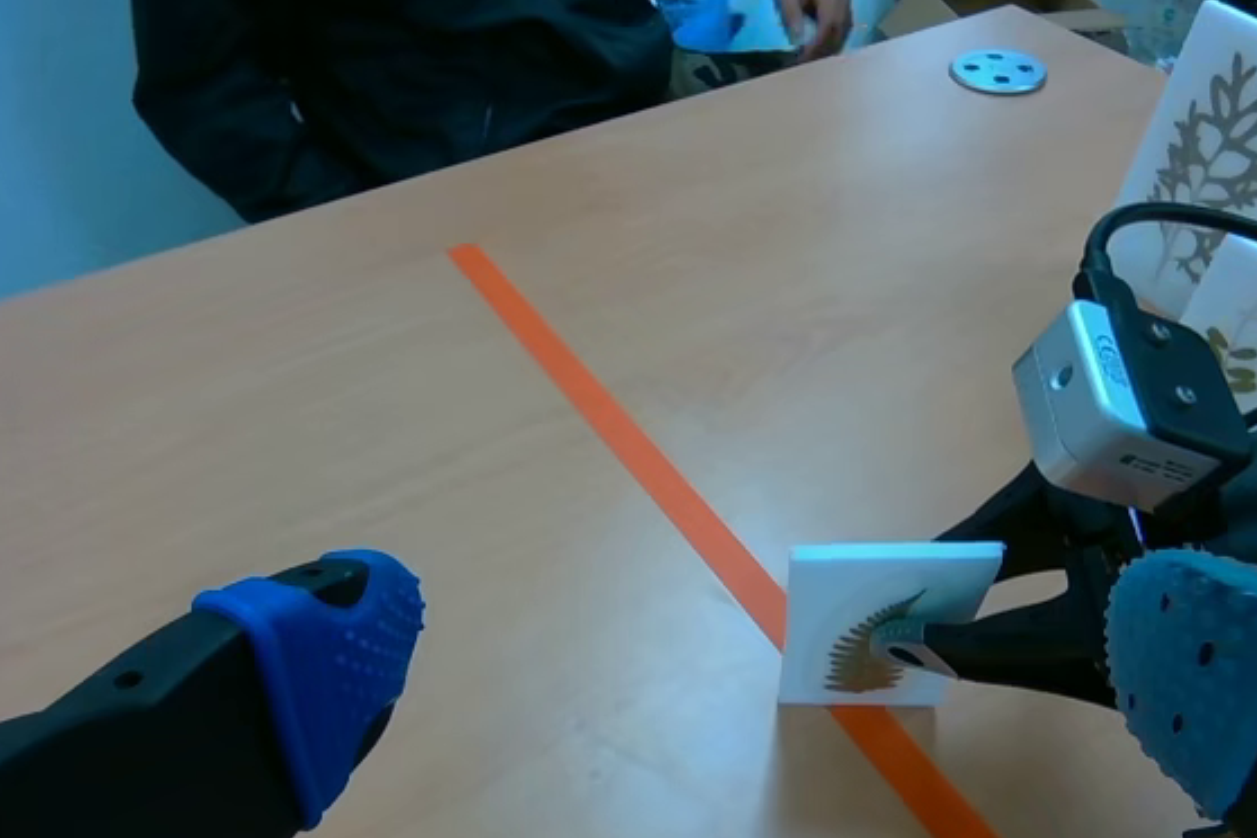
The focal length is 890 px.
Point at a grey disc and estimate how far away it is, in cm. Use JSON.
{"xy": [994, 70], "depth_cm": 69.4}
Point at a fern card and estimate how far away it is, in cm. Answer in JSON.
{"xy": [1255, 113], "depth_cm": 43.2}
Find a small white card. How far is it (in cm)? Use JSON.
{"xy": [850, 589], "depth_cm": 28.9}
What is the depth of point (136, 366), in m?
0.469
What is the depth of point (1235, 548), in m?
0.230
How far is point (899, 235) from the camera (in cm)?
53.4
